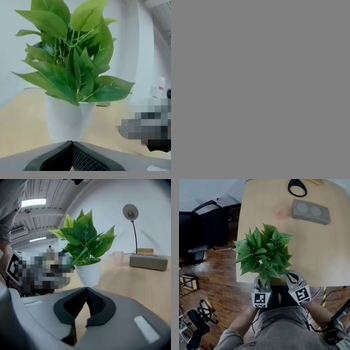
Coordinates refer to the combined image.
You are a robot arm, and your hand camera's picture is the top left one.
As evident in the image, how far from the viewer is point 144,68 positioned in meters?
1.225

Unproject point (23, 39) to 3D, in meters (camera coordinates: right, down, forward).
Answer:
(-0.608, -0.510, 0.721)

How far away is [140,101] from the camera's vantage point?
49.76 inches

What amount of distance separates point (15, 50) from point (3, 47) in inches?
5.77

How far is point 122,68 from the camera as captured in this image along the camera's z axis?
1328 mm

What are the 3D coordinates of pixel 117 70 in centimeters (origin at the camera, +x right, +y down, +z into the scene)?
(48.1, -22.6, 129.1)

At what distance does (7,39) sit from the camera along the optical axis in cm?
63.4

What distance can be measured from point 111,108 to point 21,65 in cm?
91.4

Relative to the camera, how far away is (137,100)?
1230 mm

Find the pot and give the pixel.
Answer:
(66, 120)

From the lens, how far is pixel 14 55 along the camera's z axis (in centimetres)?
69.0

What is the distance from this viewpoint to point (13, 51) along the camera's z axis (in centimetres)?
68.0

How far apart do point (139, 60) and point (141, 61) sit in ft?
0.200

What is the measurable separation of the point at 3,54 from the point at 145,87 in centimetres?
193.3

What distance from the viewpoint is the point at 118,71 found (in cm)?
129.7
